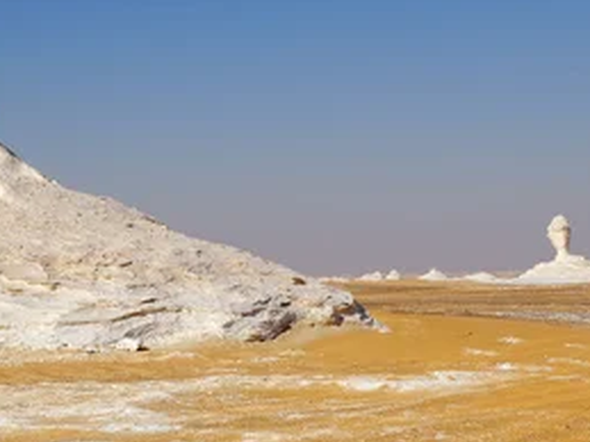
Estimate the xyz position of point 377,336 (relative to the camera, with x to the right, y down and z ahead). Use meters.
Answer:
(1.36, 1.94, 19.55)

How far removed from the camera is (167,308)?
1868cm

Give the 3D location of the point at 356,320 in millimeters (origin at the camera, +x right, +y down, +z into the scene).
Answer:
(1091, 1800, 21007)

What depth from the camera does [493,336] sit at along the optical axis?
20891 mm

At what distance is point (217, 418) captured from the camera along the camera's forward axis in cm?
1193

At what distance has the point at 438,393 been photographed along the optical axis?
13.7m

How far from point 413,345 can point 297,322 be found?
7.01 ft

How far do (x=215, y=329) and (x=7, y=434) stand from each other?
7807mm

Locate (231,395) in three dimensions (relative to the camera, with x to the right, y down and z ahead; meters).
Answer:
(-0.78, 2.11, 13.80)

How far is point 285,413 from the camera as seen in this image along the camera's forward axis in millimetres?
12222

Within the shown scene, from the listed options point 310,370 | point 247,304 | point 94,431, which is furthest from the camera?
point 247,304

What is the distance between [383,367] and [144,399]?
4513 mm

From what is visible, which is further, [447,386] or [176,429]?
[447,386]

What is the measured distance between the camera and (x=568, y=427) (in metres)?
11.0

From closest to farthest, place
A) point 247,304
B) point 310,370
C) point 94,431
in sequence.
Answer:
point 94,431
point 310,370
point 247,304

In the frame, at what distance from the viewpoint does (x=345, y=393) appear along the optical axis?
13.9 meters

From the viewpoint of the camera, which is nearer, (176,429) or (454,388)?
(176,429)

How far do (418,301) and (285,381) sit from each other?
87.2 ft

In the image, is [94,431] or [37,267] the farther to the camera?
[37,267]

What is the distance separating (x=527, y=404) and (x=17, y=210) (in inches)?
445

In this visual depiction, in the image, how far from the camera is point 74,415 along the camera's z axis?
12056mm

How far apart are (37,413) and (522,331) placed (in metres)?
11.8

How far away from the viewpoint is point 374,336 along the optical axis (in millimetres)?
19529
